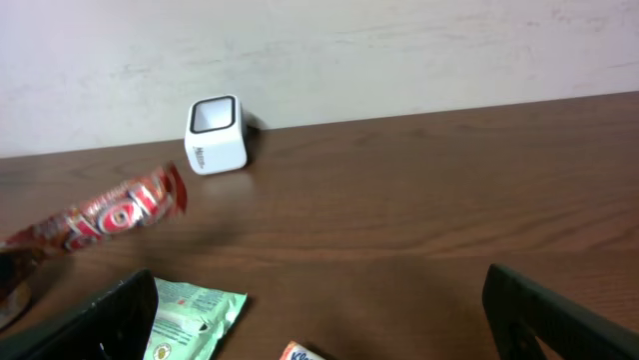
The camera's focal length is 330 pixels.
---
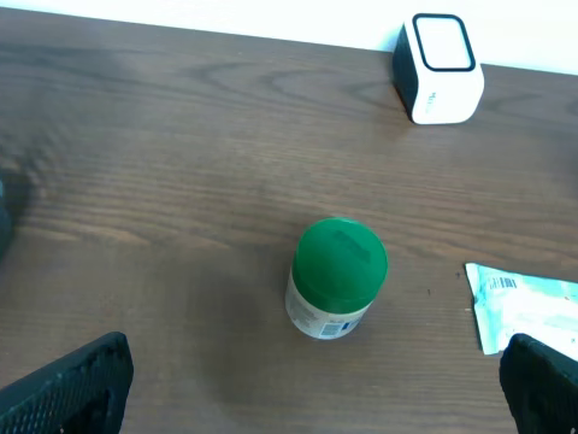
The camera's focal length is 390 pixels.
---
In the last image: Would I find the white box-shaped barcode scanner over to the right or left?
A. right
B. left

A

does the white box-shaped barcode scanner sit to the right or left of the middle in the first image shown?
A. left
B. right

A

